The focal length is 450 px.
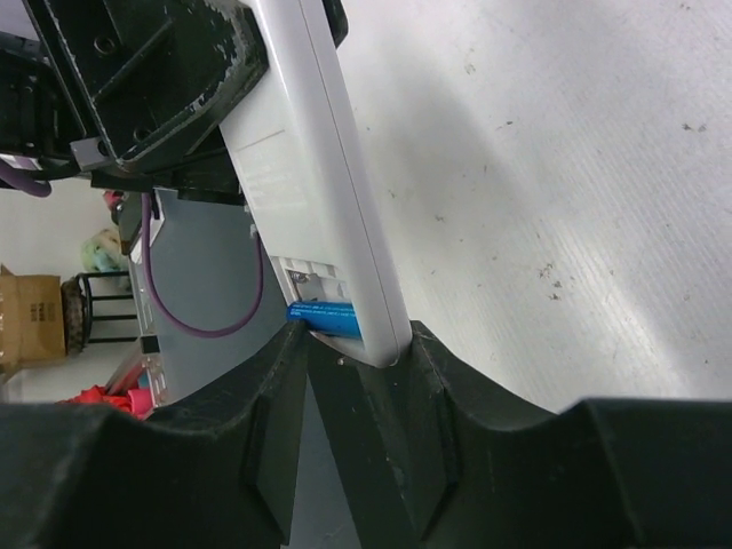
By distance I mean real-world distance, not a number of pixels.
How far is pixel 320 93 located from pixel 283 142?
0.016 meters

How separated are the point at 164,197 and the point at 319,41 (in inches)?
27.75

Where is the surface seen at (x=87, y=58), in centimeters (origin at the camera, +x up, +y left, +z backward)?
(6.9, 8.8, -14.3)

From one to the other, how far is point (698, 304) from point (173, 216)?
0.674m

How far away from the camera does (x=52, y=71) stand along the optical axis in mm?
209

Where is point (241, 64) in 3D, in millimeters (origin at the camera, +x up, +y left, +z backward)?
(46, 27, -99)

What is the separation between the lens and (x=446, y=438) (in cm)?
7.5

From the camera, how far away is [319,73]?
0.323 feet

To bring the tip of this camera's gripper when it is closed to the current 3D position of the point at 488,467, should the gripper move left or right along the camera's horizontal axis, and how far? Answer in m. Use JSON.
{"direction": "right", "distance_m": 0.017}

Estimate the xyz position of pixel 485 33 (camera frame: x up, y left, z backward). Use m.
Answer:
(0.160, -0.082, -0.299)

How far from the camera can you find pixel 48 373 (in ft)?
6.507

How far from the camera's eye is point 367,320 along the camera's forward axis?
0.112m

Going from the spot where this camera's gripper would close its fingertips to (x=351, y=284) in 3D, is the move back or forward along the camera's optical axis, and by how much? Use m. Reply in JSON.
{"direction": "back", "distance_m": 0.040}

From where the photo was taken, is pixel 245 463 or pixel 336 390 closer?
pixel 245 463

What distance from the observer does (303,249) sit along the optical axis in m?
0.123

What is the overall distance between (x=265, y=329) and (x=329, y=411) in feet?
0.429

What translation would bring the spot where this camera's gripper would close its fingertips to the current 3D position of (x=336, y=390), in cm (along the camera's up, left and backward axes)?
(-8.7, 2.1, -25.7)

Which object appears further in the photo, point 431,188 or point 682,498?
point 431,188

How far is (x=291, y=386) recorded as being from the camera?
0.110 m

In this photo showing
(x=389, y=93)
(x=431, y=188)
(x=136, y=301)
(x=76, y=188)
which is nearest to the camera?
(x=431, y=188)

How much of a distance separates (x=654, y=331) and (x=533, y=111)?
0.144 m

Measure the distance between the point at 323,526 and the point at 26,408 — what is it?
0.450 meters

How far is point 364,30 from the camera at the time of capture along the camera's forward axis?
38.5 centimetres

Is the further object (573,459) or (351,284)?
(351,284)

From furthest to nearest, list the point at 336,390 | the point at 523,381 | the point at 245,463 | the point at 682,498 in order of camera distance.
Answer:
the point at 336,390
the point at 523,381
the point at 245,463
the point at 682,498

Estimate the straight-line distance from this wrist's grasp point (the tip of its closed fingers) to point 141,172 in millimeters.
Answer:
93

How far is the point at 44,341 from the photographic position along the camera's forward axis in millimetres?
1824
